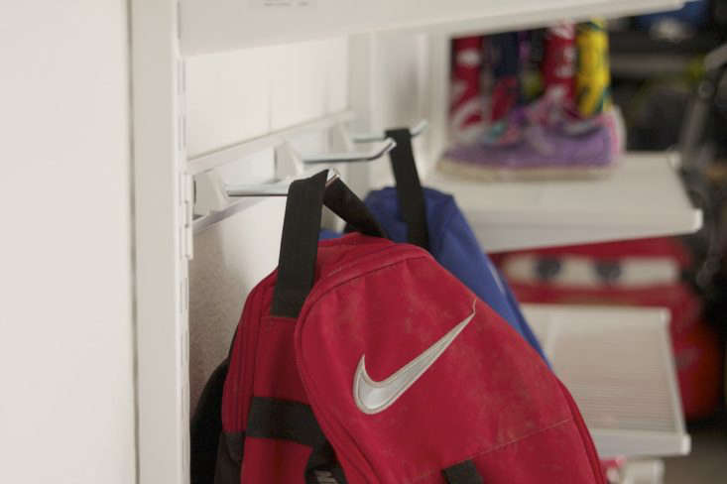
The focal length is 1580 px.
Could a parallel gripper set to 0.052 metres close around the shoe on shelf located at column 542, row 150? No.
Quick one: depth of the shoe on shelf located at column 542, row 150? 2.13 metres.
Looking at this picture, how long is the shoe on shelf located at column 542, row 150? 0.25 metres.
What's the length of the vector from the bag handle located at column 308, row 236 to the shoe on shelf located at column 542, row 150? 1.01 metres.
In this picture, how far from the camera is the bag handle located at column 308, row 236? 1.17 metres.
